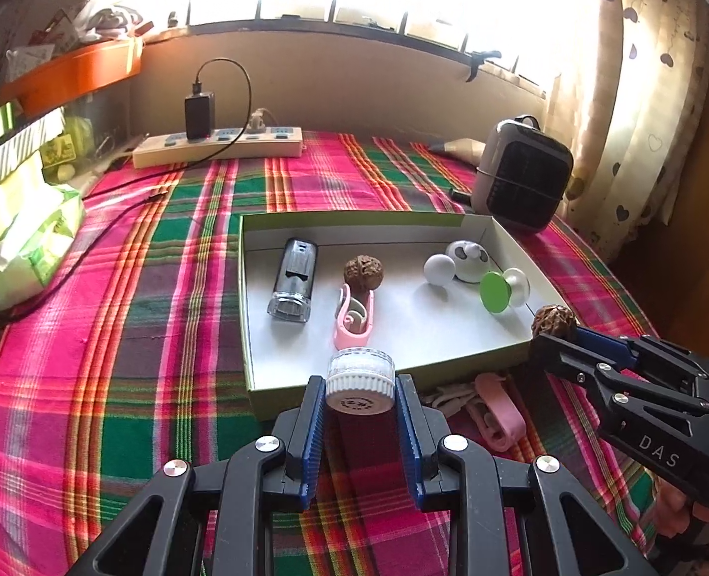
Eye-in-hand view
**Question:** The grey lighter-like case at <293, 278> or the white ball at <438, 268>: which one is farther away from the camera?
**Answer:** The farther one is the white ball.

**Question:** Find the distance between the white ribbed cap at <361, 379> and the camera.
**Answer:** 10.8cm or so.

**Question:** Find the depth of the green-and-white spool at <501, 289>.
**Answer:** Somewhere near 22.0cm.

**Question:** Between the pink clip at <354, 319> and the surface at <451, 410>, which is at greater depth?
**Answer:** The pink clip at <354, 319> is further.

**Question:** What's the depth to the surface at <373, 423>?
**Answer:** 15.8cm from the camera.

